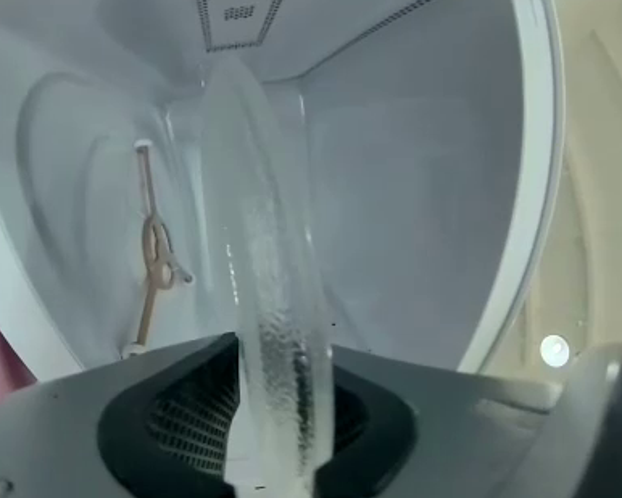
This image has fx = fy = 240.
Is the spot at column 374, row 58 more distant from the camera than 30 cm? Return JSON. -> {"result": false}
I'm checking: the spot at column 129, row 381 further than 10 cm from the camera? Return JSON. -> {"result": false}
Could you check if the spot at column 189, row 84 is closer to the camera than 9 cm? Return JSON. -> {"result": false}
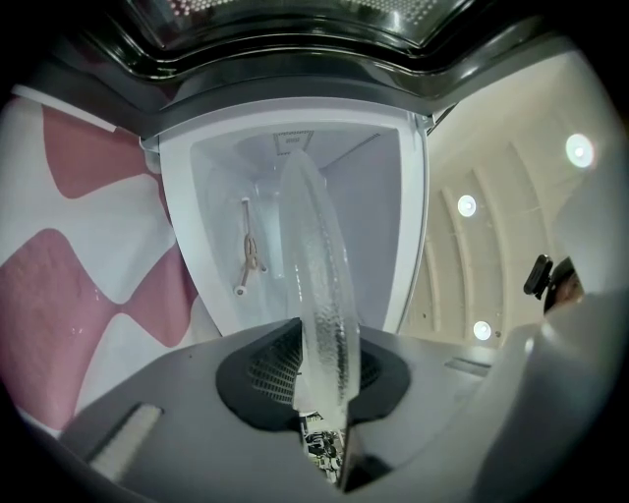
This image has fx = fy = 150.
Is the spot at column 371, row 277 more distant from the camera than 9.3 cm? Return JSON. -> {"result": true}
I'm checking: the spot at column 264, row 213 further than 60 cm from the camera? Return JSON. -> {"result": false}
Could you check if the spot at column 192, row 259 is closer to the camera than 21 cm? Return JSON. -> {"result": true}
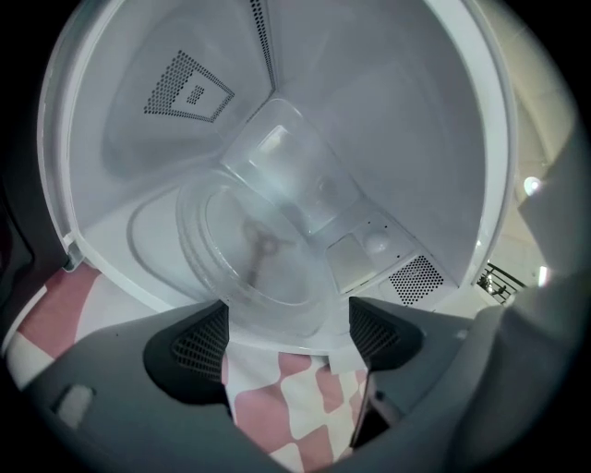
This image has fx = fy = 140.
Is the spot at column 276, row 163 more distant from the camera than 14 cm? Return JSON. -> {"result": true}
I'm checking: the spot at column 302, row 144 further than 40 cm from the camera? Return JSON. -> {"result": false}
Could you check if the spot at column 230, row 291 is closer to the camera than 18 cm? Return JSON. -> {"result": true}
